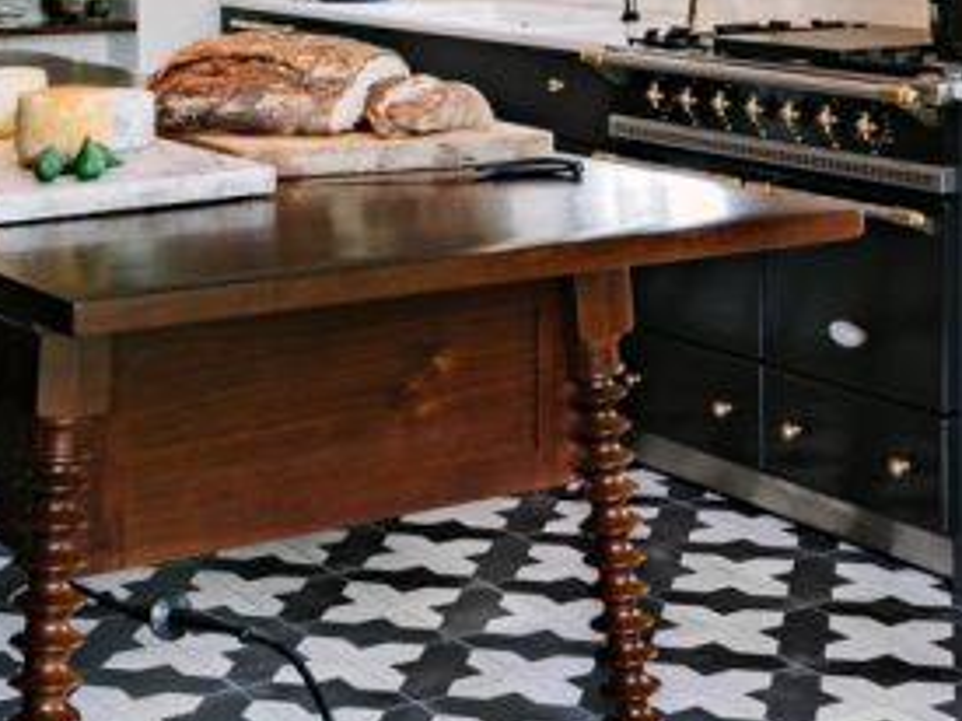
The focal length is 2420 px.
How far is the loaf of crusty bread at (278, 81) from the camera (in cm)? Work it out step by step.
Edges: (149, 76), (408, 74)
Actual span ≈ 38.3 cm
Span in the image = √((408 − 149)² + (76 − 74)²) = 259 px
Distance = focal length × actual span ÷ span in the image = 2420 × 38.3 ÷ 259 = 357.9 cm
